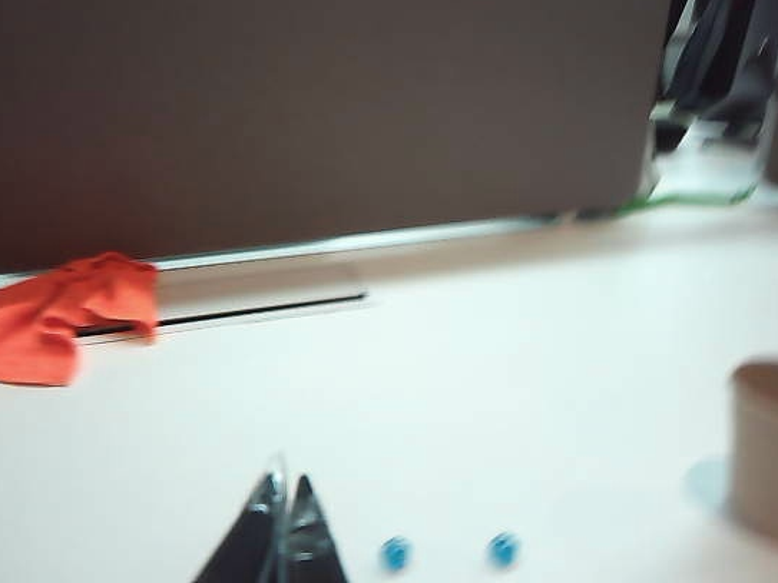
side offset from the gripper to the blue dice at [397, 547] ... Right 36 mm
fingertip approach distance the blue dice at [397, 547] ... 174 mm
